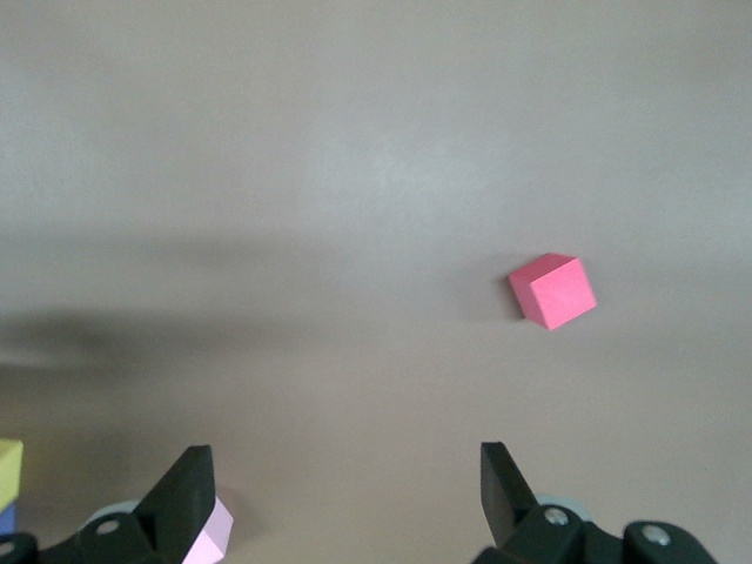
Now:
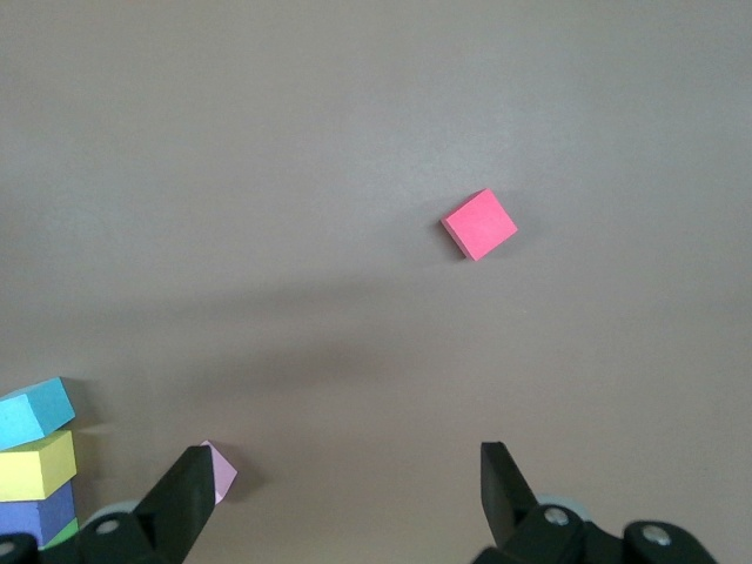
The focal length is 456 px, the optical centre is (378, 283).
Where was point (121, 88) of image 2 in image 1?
[175, 54]
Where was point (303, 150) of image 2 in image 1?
[380, 174]
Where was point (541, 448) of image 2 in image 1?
hidden
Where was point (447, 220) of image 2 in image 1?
[530, 283]
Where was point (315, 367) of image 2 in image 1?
[345, 412]
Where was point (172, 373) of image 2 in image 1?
[174, 400]
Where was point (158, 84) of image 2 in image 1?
[222, 59]
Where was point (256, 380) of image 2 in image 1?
[275, 419]
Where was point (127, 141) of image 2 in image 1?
[170, 119]
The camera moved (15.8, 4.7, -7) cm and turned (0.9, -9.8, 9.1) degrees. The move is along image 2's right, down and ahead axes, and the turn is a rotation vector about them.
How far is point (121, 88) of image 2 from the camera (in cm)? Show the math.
Match in image 1: (175, 54)
Lens distortion: small
With the camera's turn undone = (175, 54) rotated by (-0.9, 9.8, -9.1) degrees = (233, 103)
Disparity in x = 233 - 121 = 112 px
Pixels from centre = 233 - 378 = -145 px
Depth = (focal length * move right - pixels from centre * move ahead) / disparity = (456 * 15.8 - (-145) * (-7)) / 112 = (7204.8 - 1015) / 112 = 6189.8 / 112 = 55.3 cm
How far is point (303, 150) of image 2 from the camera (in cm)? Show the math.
Match in image 1: (380, 174)
Lens distortion: small
With the camera's turn undone = (380, 174) rotated by (-0.9, 9.8, -9.1) degrees = (441, 175)
Disparity in x = 441 - 303 = 138 px
Pixels from centre = 441 - 378 = 63 px
Depth = (focal length * move right - pixels from centre * move ahead) / disparity = (456 * 15.8 - 63 * (-7)) / 138 = (7204.8 - (-441)) / 138 = 7645.8 / 138 = 55.4 cm
